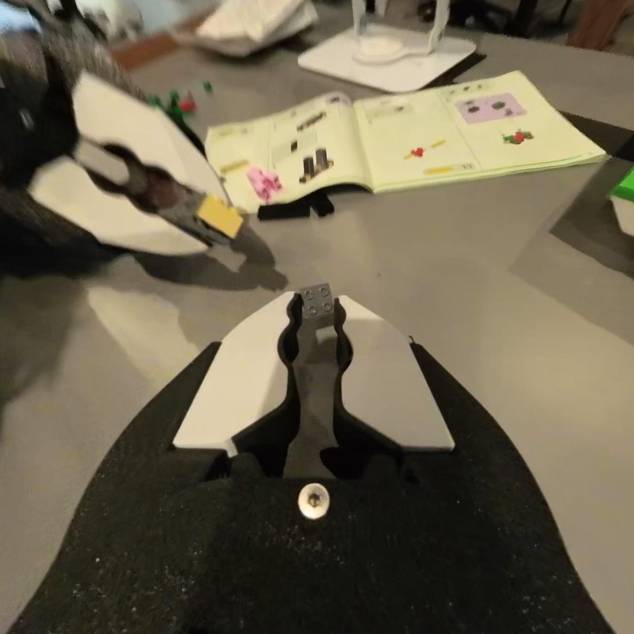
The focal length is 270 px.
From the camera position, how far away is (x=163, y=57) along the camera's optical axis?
0.513 meters

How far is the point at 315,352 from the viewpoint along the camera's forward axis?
0.184 meters

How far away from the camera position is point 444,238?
0.714ft

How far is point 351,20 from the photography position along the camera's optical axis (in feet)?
1.607

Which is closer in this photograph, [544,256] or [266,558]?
[266,558]

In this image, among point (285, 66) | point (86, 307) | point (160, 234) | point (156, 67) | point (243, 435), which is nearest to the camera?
point (243, 435)

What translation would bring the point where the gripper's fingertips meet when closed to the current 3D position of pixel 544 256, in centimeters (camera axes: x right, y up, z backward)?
(16.8, 3.5, -5.4)

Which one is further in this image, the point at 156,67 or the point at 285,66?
the point at 156,67

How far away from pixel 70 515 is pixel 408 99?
1.597 ft

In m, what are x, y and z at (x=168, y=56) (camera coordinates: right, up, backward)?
(-0.287, 0.503, -0.514)

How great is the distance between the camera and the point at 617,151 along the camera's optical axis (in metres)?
0.240

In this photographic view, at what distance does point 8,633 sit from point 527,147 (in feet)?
1.271

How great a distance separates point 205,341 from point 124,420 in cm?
7.1

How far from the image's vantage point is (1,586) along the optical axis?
14.0 cm

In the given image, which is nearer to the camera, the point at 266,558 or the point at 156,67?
the point at 266,558

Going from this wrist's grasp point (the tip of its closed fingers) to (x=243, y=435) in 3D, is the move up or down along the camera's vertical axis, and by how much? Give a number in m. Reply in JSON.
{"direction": "down", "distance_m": 0.038}

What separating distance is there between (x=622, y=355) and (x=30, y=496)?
36.5 cm

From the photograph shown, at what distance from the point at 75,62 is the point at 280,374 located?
0.182m

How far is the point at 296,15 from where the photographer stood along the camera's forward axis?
1.507 ft

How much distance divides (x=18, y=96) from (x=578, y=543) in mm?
339

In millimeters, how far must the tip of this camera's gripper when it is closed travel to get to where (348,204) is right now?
148

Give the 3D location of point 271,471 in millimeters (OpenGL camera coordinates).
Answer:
(-26, -88, -151)

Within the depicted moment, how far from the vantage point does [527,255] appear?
0.656ft

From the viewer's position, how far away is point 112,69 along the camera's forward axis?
12.7 cm

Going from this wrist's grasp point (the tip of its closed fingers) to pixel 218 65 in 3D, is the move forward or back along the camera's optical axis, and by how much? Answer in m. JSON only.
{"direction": "forward", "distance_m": 0.319}

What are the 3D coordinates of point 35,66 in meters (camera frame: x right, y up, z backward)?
(-0.134, 0.120, -0.127)

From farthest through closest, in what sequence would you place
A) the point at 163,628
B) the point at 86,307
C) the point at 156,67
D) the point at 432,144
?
the point at 156,67, the point at 432,144, the point at 86,307, the point at 163,628
